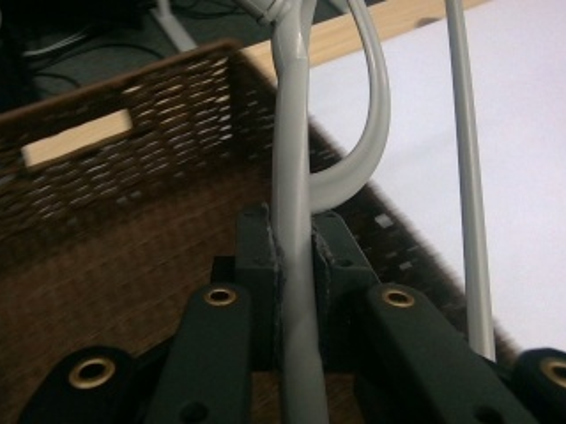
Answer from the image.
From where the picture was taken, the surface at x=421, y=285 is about 21.3 cm away.
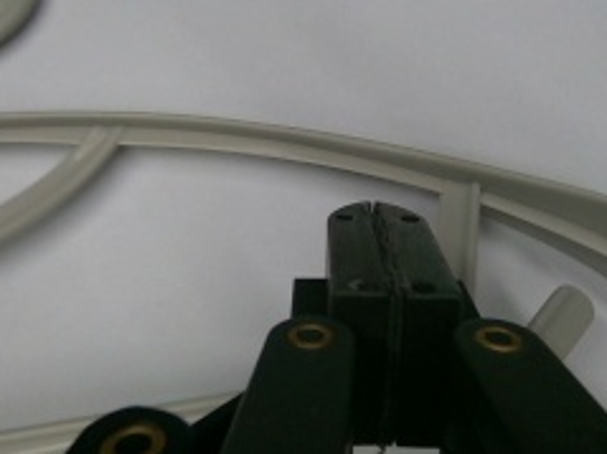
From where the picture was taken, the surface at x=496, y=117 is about 18.1 cm away.
